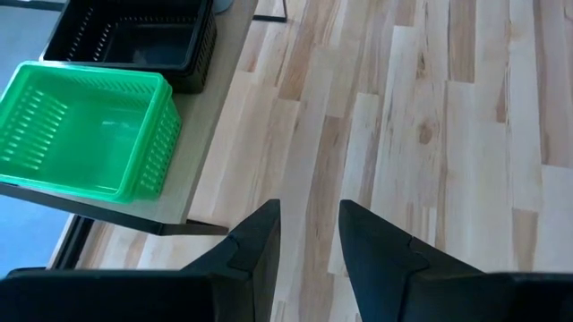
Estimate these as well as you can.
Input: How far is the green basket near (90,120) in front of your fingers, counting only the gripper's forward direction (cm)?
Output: 22.3 centimeters
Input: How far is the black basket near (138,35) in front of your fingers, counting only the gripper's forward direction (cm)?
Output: 30.8 centimeters
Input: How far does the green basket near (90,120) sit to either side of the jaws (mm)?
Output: 233 millimeters to the left
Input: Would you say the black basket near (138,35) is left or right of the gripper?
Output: Left
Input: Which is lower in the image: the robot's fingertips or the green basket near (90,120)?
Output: The robot's fingertips
